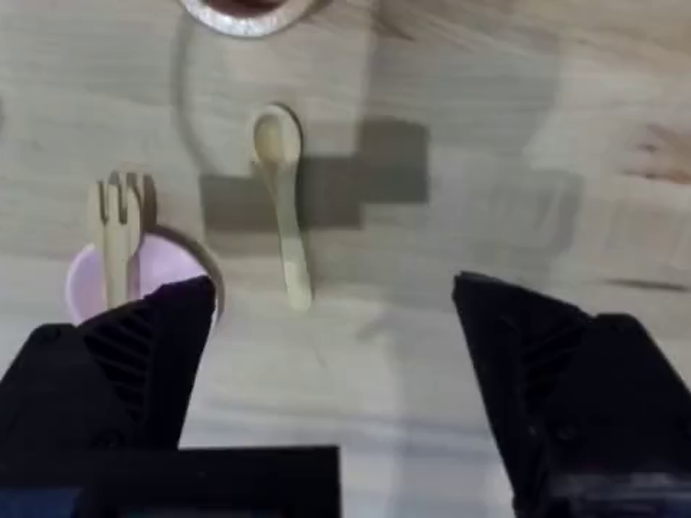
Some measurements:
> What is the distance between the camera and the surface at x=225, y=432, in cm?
33.7 cm or so.
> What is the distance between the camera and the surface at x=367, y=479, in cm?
36.0 cm or so.
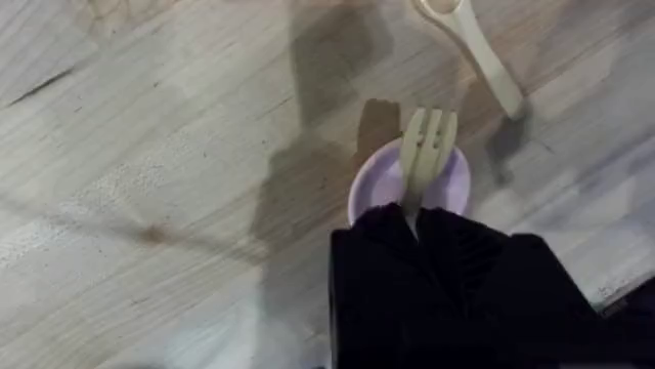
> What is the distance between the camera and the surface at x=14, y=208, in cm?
17.7 cm or so.
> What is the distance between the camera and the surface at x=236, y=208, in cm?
20.8 cm or so.
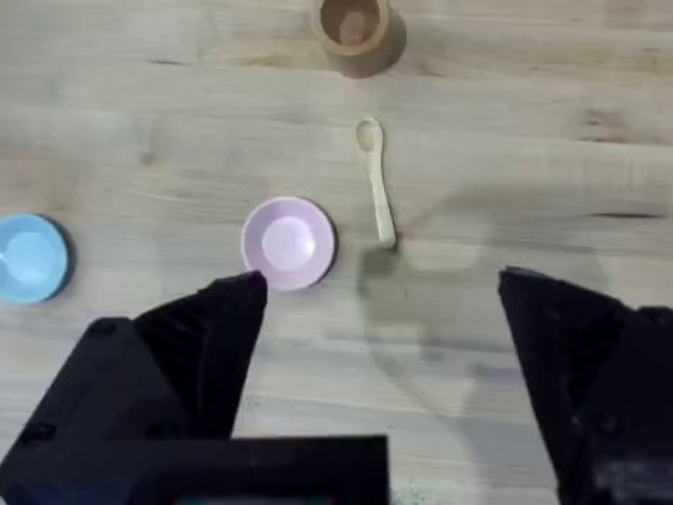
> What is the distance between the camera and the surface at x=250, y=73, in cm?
44.2 cm or so.
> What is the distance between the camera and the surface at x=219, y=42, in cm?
44.5 cm or so.
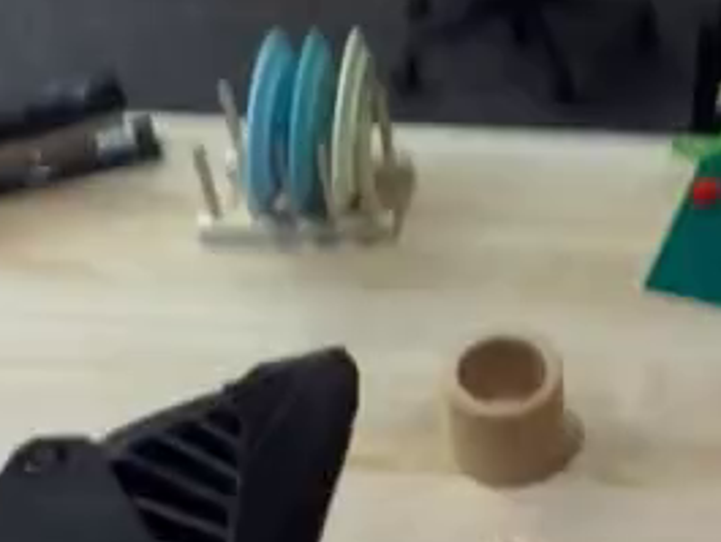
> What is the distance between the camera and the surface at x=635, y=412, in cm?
51.4 cm or so.
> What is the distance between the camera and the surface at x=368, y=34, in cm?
234.5 cm or so.
